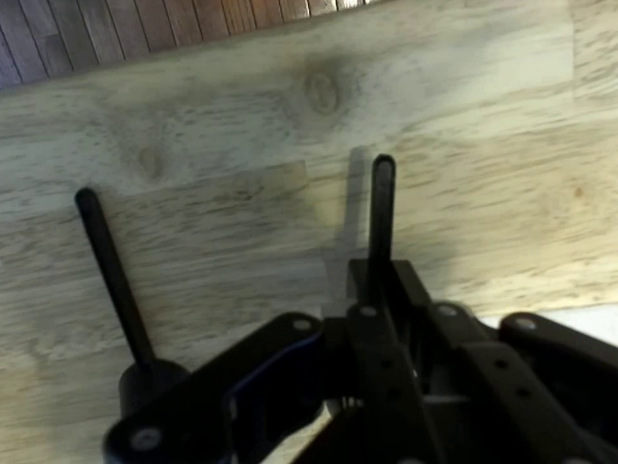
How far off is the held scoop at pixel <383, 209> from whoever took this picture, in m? 0.165 m
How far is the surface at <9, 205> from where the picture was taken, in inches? 6.9 in
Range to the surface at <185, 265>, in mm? 188 mm
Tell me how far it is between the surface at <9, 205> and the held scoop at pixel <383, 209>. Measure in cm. 13.9 cm
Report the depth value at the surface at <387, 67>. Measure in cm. 16.5 cm
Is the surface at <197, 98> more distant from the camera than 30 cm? No
